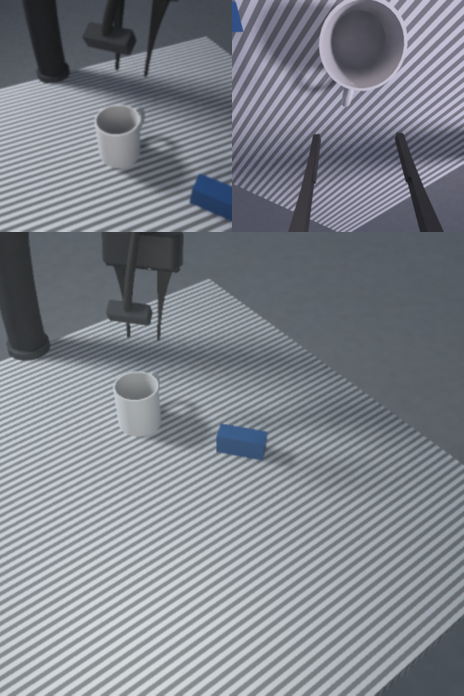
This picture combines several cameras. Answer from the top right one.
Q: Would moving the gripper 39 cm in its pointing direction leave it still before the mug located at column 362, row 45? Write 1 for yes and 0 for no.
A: 0
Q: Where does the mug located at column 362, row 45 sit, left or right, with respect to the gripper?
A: right
